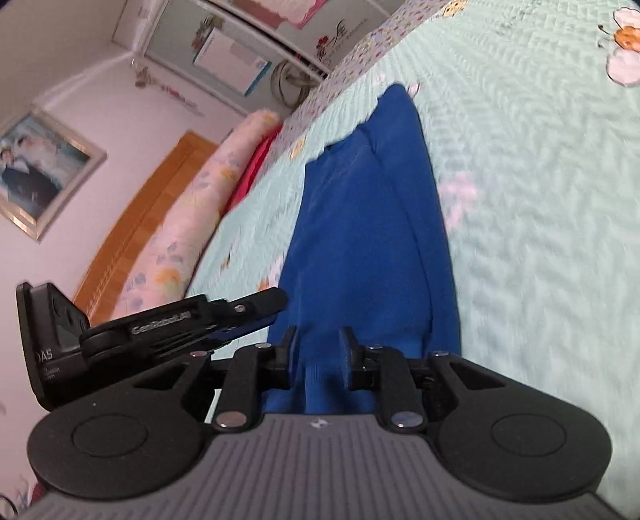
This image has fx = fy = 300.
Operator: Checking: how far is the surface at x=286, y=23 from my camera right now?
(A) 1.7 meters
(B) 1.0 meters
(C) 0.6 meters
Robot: A
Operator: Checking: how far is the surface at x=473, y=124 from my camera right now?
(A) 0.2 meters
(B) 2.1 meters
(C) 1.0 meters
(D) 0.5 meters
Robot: A
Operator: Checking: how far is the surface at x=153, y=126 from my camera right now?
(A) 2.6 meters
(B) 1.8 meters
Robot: B
